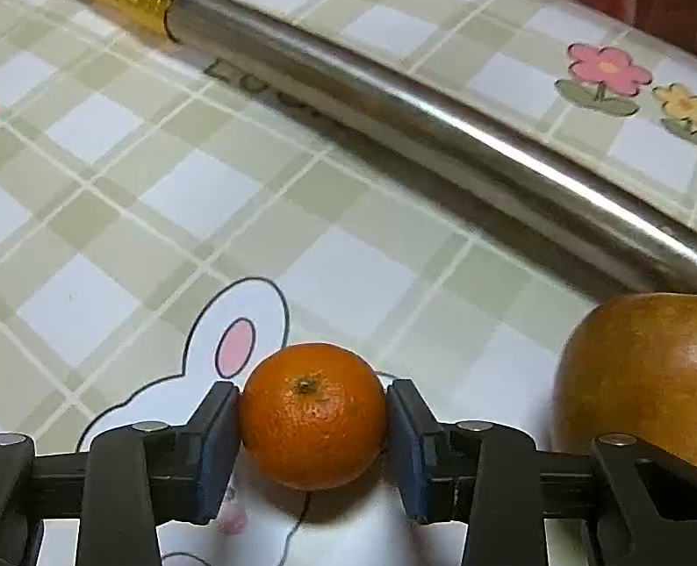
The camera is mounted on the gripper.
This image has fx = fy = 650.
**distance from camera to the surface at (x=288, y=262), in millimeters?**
~219 mm

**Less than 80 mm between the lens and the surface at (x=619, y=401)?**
No

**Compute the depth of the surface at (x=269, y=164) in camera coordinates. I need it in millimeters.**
~243 mm

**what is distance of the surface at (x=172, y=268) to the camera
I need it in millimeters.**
~217 mm

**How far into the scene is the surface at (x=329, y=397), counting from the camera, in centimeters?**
~12.4 cm

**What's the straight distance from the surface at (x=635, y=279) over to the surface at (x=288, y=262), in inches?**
~4.5 in

